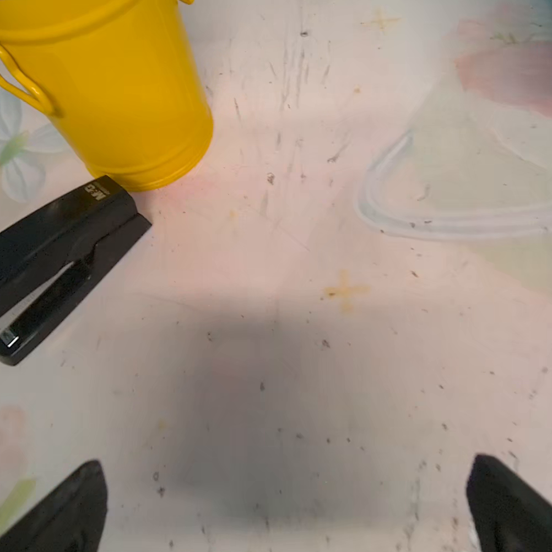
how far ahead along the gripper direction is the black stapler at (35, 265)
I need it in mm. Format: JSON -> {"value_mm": 102}
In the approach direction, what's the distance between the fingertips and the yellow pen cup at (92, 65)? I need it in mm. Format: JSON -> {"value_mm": 134}
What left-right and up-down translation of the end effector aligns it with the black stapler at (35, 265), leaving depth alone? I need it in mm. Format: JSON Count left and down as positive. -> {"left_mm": 121, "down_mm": -4}
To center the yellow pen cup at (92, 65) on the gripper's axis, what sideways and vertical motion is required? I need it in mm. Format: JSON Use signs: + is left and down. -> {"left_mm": 89, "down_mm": -86}
